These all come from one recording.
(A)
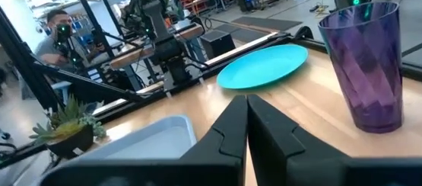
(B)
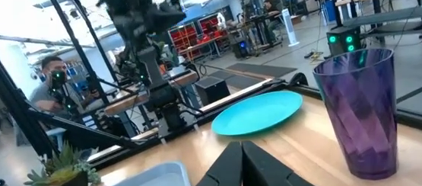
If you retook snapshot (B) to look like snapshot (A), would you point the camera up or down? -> down
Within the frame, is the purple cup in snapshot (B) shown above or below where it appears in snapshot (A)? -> below
